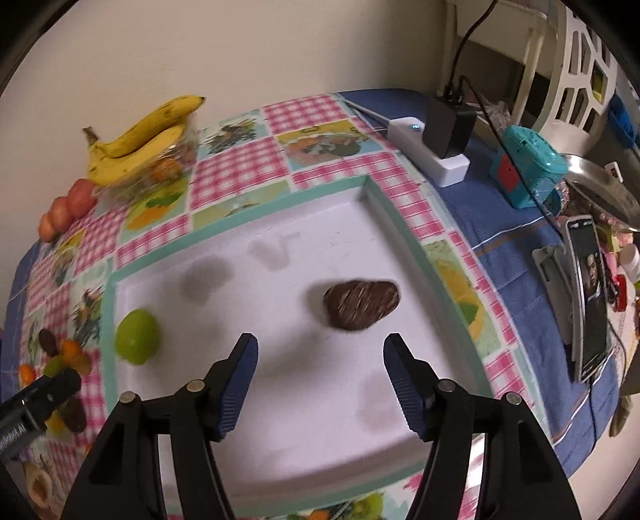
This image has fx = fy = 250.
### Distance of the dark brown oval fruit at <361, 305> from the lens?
It's about 157 mm away.

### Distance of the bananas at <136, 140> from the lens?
It's about 248 mm away.

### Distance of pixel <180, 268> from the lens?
It's about 218 mm away.

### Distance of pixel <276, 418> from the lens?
It's about 153 mm away.

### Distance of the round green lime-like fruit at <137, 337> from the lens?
It's about 156 mm away.

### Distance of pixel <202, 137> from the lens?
It's about 349 mm away.

